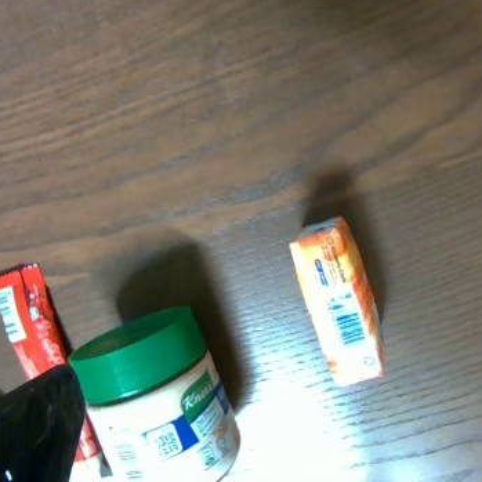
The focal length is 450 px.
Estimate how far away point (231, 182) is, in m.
0.257
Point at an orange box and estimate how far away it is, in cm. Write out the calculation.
Location: (333, 281)
Endpoints: (310, 312), (370, 292)
Span in pixels = √((370 − 310)² + (312 − 292)²) = 63 px
Actual span ≈ 3.0 cm
Distance = focal length × actual span ÷ span in pixels = 450 × 3.0 ÷ 63 = 21.4 cm
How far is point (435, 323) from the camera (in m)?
0.259
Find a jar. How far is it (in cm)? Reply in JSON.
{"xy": [158, 406], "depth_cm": 20.9}
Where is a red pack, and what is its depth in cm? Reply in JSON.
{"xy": [17, 286], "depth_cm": 26.9}
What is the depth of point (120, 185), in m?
0.262
